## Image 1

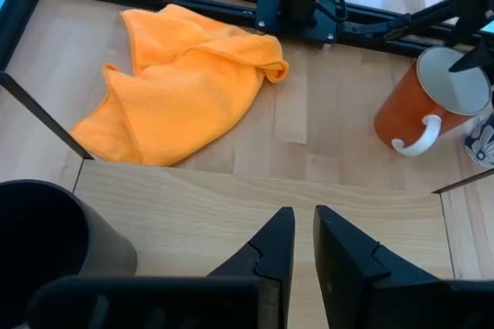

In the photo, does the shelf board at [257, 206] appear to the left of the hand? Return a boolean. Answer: True
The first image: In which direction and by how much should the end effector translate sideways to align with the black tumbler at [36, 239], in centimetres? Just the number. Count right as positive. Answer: -17.4
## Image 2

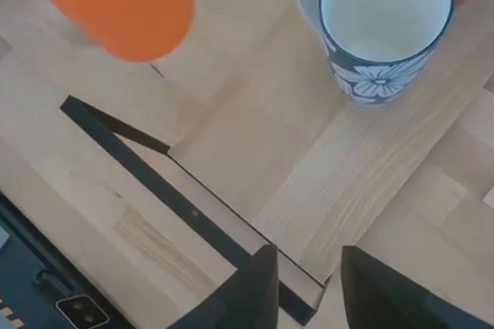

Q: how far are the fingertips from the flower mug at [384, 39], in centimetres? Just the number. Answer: 18.1
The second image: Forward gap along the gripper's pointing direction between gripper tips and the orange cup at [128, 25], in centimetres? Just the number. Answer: 17.8
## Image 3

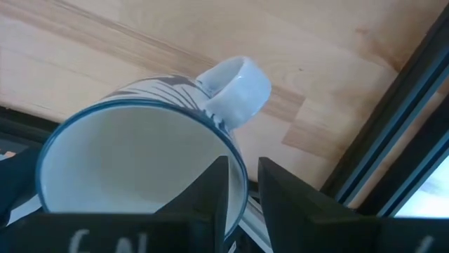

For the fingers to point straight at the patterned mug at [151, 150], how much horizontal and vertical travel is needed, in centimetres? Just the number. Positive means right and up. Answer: [-4.8, 0.2]
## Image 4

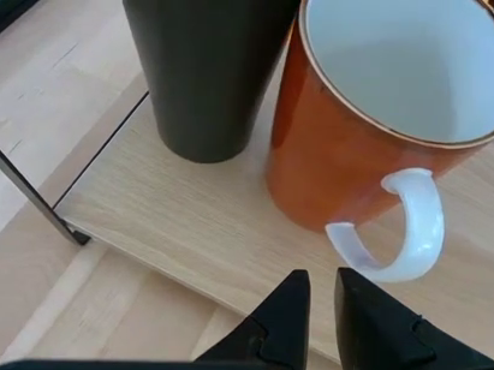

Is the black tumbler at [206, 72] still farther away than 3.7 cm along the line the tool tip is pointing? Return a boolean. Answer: True
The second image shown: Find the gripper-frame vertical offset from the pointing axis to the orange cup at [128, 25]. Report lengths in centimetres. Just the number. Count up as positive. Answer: 8.1
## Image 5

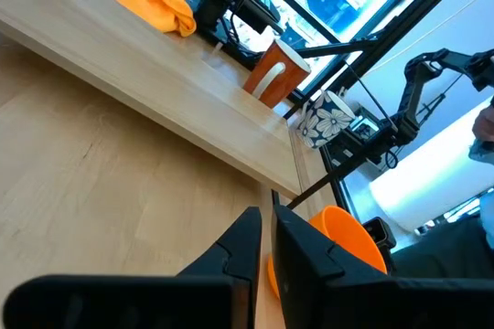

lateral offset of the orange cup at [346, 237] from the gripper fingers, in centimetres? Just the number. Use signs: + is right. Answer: 10.4
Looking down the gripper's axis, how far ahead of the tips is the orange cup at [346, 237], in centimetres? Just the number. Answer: 17.4
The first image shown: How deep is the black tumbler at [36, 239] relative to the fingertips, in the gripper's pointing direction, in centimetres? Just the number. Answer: 7.4
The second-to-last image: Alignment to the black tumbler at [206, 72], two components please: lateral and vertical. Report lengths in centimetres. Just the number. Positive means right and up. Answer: [-4.4, 5.8]
